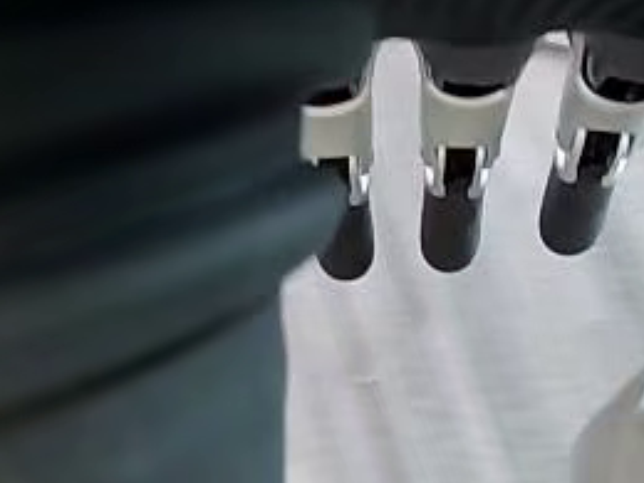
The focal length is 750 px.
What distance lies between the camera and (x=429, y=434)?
60.7 cm

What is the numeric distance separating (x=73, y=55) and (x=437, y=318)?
591 mm

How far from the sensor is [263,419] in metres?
0.069

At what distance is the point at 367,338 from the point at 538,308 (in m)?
0.154

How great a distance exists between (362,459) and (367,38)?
1.972ft

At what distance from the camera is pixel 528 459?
56.1 centimetres

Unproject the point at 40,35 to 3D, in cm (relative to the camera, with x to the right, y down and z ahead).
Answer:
(-1.7, -1.2, 5.0)

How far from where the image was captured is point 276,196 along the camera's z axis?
6.3 cm

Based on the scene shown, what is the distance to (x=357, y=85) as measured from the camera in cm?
11.3

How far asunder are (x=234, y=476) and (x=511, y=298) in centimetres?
55.5

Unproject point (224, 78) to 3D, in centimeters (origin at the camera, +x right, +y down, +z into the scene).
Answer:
(-0.7, -1.2, 5.7)

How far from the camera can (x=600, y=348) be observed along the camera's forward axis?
55.2 centimetres

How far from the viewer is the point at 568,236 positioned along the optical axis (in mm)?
198

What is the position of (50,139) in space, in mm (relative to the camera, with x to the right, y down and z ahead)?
(-17, -6, 51)

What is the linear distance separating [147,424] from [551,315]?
55.6 centimetres

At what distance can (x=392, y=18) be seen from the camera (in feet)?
0.277

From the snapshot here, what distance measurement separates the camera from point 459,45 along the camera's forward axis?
91mm
